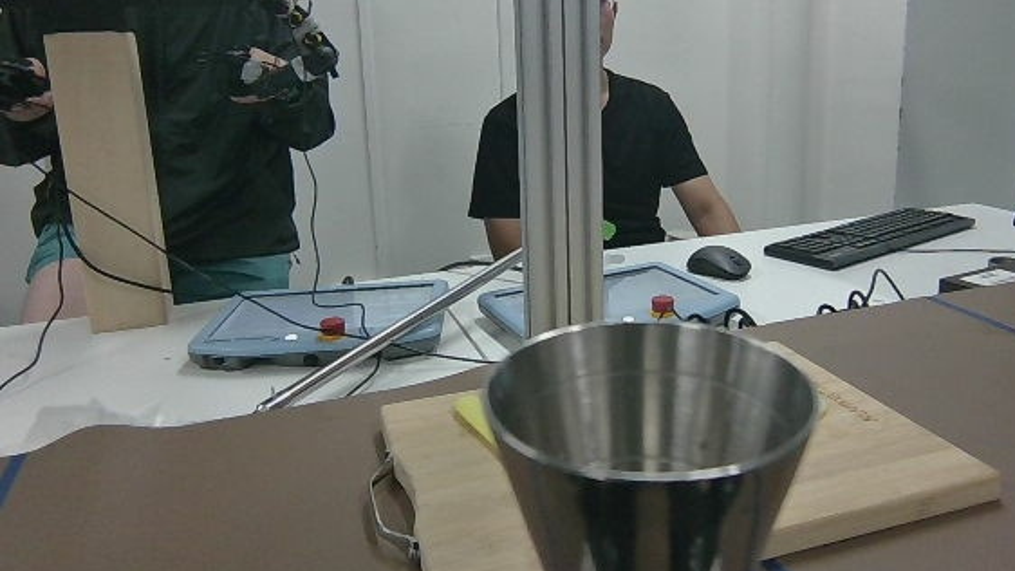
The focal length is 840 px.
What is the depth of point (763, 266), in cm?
136.6
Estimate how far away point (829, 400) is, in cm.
59.0
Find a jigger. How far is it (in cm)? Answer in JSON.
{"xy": [652, 439], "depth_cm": 15.1}
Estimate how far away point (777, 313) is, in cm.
113.7
